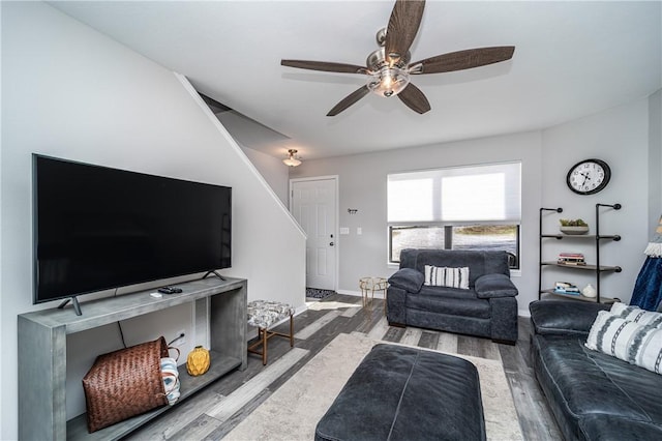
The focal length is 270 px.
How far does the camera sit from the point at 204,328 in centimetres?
254

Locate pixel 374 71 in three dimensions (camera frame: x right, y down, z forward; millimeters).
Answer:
(282, -951, 1711)

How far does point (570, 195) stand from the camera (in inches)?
135

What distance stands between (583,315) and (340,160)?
3971mm

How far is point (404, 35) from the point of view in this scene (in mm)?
1392

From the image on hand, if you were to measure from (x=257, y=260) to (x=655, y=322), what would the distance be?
3248 millimetres

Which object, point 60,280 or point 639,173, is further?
point 639,173

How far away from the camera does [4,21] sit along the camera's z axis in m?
1.42

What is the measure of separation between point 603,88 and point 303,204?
174 inches

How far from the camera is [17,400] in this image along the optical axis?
1419 mm

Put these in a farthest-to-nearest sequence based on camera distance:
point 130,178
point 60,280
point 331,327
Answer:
point 331,327 → point 130,178 → point 60,280

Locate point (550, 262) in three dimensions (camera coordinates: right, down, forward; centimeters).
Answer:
(279, 53, 339)

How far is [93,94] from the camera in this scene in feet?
5.88

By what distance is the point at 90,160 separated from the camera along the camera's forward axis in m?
1.77

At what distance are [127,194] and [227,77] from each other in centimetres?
135

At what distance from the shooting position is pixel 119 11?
5.38 ft

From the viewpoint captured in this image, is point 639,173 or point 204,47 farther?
point 639,173

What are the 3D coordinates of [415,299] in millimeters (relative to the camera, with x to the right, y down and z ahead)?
(1042, 978, 3299)

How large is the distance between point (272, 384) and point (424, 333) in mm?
1880

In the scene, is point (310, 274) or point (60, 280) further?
point (310, 274)

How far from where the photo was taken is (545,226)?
12.0ft

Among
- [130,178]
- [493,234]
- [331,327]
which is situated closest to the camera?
[130,178]

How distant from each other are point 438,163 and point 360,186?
4.49 ft
